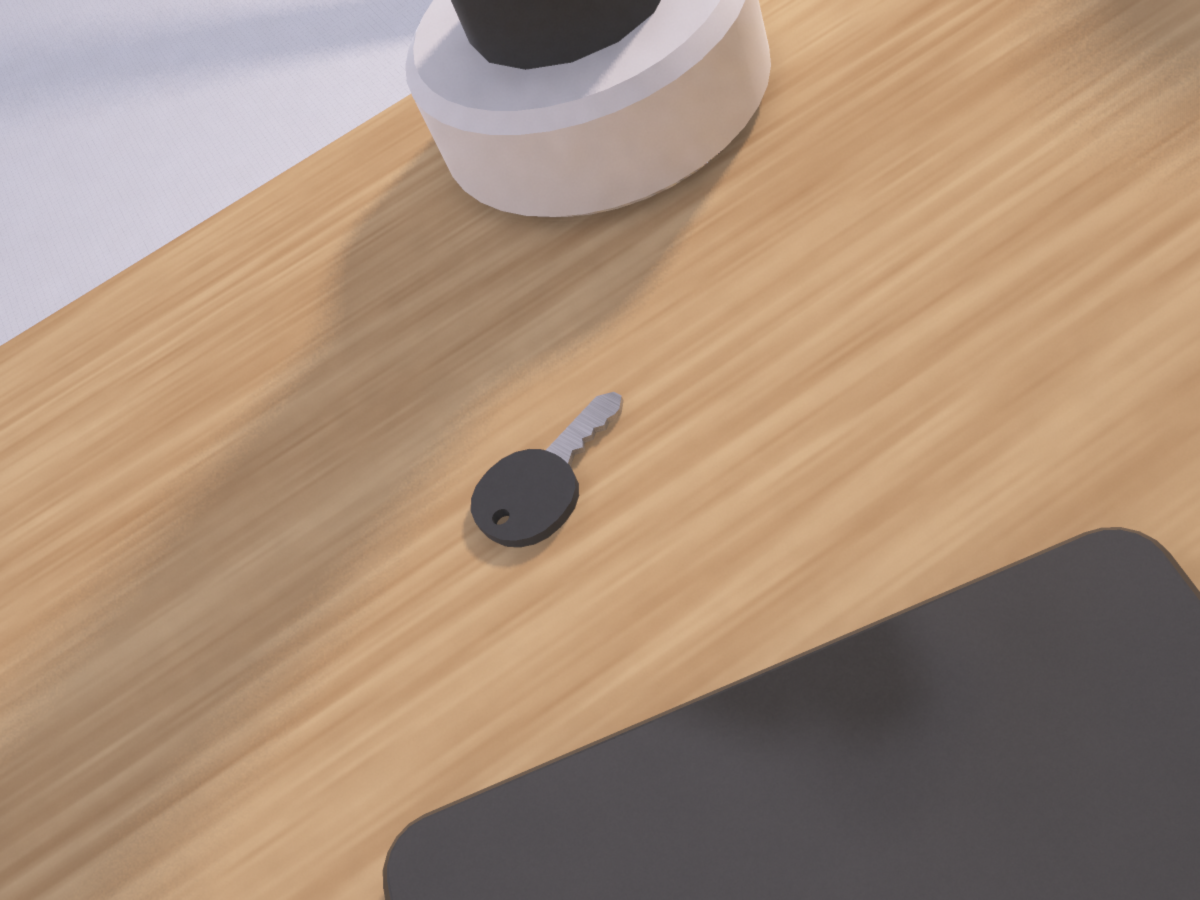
Checking: how far is the key at <539, 481> from the spot at pixel <507, 468> in m?
Answer: 0.009 meters
Checking: how far is the spot at pixel <629, 131> from the spot at pixel <598, 762> in m?
Answer: 0.154 meters
Checking: how far is the spot at pixel <398, 878> from the spot at pixel <571, 836> in m?
Answer: 0.032 meters
Checking: how far is the spot at pixel <901, 40> from the spot at pixel <721, 90> in m?
Answer: 0.057 meters
Need depth of the spot at pixel <507, 468> from the camera. (Unit: m)
Answer: 0.274 meters
